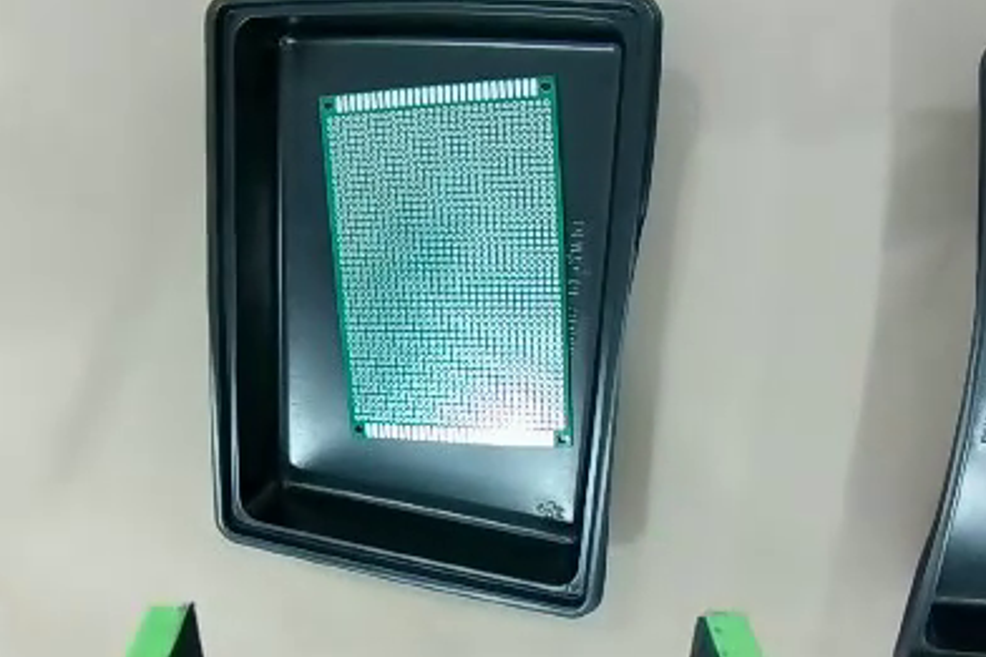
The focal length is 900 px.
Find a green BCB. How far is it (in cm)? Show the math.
Location: (446, 263)
Endpoints: (436, 86), (462, 443)
Size in pixels = √((462 − 436)² + (443 − 86)²) = 358 px
Physical size ≈ 12.0 cm
Depth = focal length × physical size ÷ size in pixels = 900 × 12.0 ÷ 358 = 30.2 cm
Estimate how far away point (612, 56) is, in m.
0.255
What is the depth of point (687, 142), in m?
0.256
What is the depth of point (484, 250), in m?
0.287
